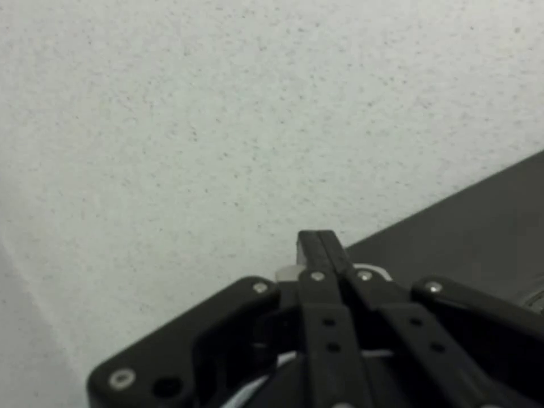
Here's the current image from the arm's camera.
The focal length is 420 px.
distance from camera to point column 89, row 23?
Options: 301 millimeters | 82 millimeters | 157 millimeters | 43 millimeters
301 millimeters

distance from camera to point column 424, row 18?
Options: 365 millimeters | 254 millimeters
254 millimeters

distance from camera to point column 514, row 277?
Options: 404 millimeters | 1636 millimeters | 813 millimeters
404 millimeters

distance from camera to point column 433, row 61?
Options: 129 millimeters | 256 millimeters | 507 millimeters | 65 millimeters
256 millimeters

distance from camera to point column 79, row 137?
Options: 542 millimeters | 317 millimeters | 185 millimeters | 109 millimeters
317 millimeters

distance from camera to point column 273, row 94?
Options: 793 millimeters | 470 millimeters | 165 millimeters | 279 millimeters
279 millimeters

